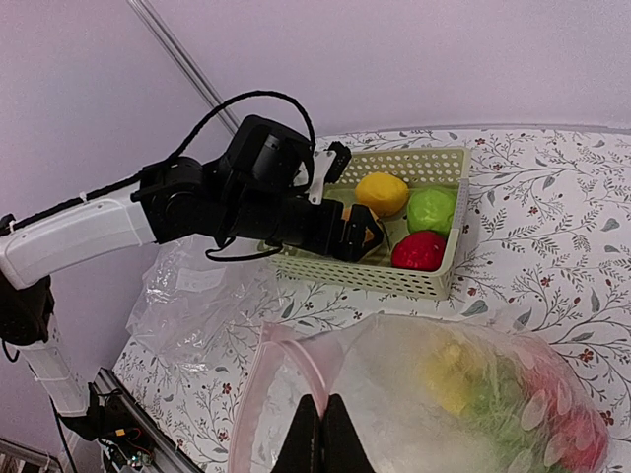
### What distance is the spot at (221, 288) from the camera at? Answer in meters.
0.492 metres

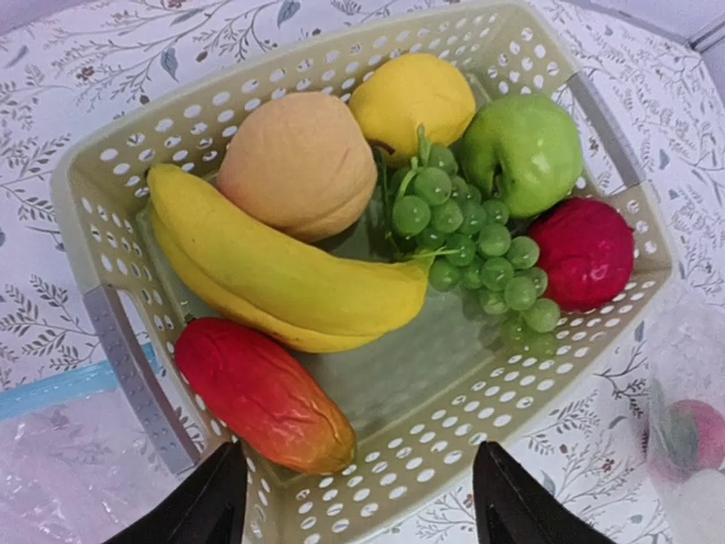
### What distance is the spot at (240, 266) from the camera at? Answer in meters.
0.155 metres

